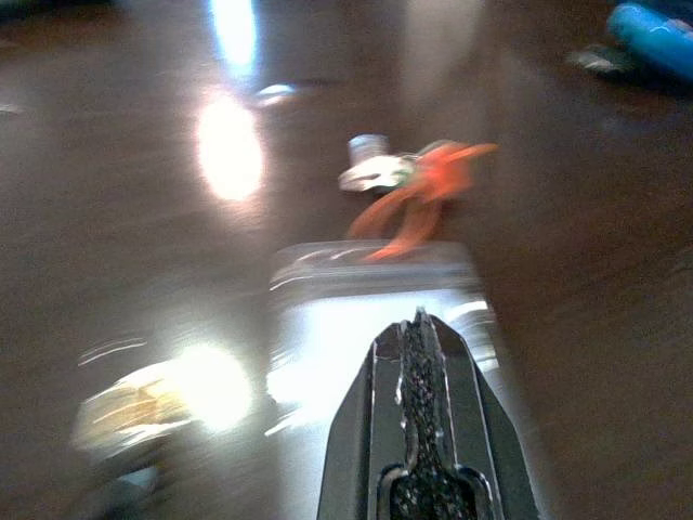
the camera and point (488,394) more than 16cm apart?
No.

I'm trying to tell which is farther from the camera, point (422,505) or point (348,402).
In this photo, of point (422,505) and point (348,402), the more distant one is point (348,402).

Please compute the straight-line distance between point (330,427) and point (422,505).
The distance separating point (330,427) and point (422,505) is roughly 2.1cm.

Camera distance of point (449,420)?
Point (449,420) has a depth from the camera of 6.6cm.

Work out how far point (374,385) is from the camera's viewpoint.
From where the picture was taken, point (374,385) is about 7.3cm away.

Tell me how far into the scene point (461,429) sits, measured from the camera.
Seen from the camera, point (461,429) lies at a depth of 6.6cm.

